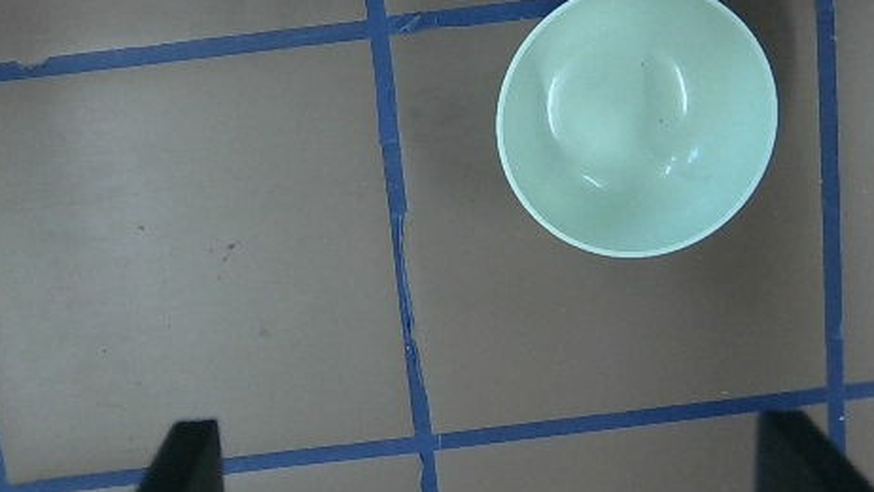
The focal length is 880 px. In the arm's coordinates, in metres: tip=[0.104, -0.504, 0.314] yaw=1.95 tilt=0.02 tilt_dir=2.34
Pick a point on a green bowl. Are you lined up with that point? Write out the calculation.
Green bowl: at (634, 125)
Going straight down, the gripper lands at: (430, 162)
Gap right in the image ≈ 0.111 m
Gap up in the image ≈ 0.018 m
Image right, in the arm's axes = (cos(yaw), sin(yaw)) = (cos(1.95), sin(1.95)) = (-0.370, 0.929)
Image up, in the arm's axes = (-sin(yaw), cos(yaw)) = (-0.929, -0.370)
Move = gap right * image right + gap up * image up = 0.111 * (-0.370, 0.929) + 0.018 * (-0.929, -0.370) = (-0.058, 0.096) m
New position = tip + move = (0.104, -0.504) + (-0.058, 0.096) = (0.046, -0.408) m
Length of the move = sqrt((-0.058)^2 + 0.096^2) = 0.112 m
Lined up (within 0.02 m)? 0.112 >= 0.02, so no
